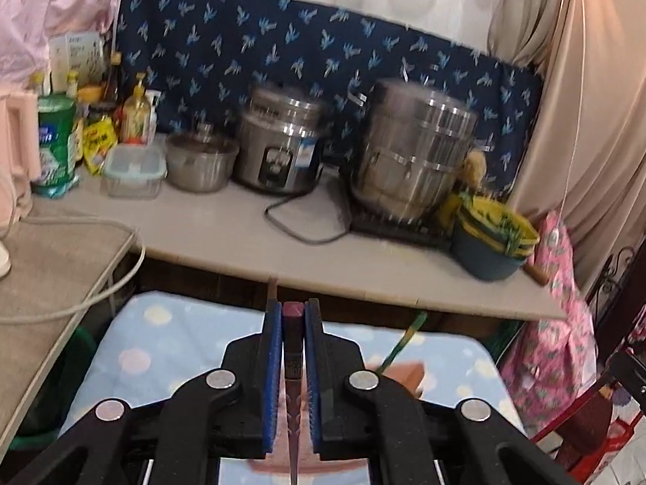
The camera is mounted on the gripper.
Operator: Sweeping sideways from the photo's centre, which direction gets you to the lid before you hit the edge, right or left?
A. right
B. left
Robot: B
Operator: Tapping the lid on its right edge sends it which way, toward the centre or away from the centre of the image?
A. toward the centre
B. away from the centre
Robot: B
